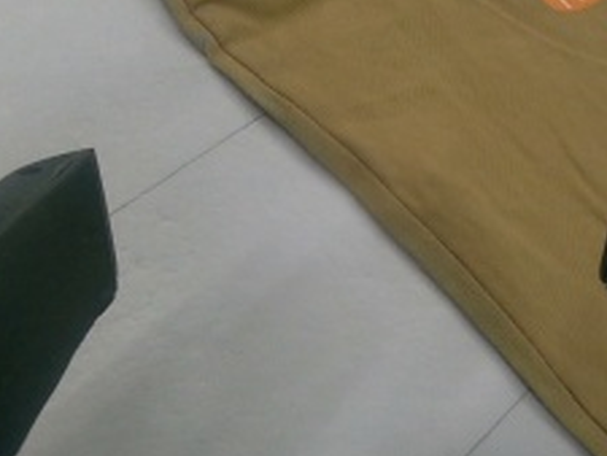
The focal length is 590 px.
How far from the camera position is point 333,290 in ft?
0.449

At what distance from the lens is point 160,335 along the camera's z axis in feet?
0.426

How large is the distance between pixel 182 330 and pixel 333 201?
4.8 centimetres

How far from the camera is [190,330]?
5.16 inches

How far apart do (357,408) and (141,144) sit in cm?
8.3

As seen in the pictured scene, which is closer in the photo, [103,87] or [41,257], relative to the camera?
[41,257]

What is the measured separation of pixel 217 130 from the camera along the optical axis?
15.2 cm

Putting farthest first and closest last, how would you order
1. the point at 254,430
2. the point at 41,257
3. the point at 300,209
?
the point at 300,209
the point at 254,430
the point at 41,257

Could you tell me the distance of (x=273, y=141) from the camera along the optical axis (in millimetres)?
152

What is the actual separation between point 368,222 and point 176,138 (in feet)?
0.173

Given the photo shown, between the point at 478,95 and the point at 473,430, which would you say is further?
the point at 478,95

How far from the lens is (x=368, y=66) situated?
16.1cm

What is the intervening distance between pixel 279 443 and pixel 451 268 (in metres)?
0.057

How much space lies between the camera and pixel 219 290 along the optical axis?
0.135 meters

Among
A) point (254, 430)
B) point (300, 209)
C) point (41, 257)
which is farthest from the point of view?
point (300, 209)

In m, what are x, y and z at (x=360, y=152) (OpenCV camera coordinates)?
(0.015, -0.019, 0.151)

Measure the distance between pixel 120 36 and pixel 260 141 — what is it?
50 millimetres

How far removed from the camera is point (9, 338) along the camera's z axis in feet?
0.234

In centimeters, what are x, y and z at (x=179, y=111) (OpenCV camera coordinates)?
(-3.2, -3.0, 15.3)

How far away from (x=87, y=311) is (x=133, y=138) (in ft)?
0.227

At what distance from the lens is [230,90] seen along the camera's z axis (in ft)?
0.515

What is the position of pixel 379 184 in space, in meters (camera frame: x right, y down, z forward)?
(0.019, -0.011, 0.148)
